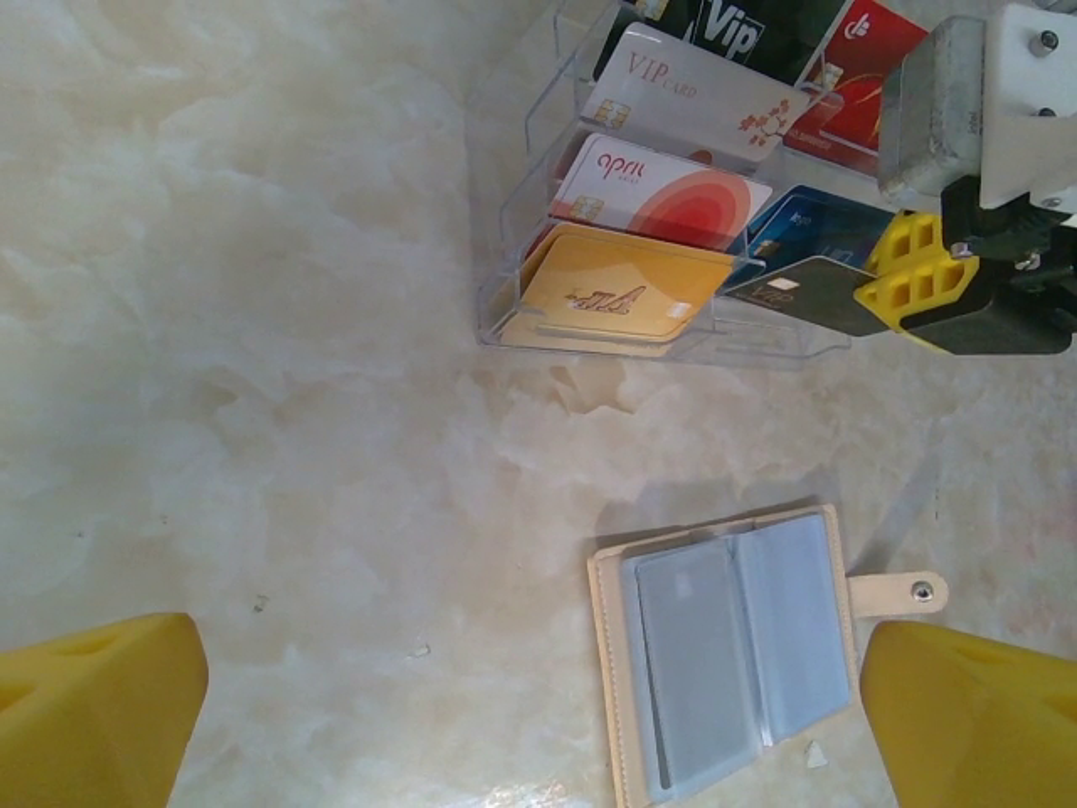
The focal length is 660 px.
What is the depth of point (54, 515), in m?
0.182
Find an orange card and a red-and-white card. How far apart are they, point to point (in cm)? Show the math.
Orange card: at (615, 292), depth: about 25.5 cm
Red-and-white card: at (660, 189), depth: about 23.5 cm
Gap in the image plane: about 3.6 cm
Depth gap = 25.5 - 23.5 = 2.0 cm
Straight-line distance = sqrt(gap in the image plane^2 + depth gap^2) = sqrt(3.6^2 + 2.0^2) = 4.1 cm
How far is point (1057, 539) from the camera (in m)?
0.488
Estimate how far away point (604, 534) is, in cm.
27.7
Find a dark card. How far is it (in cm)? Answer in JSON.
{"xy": [806, 292], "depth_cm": 28.0}
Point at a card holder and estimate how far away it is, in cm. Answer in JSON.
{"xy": [724, 647], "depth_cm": 28.7}
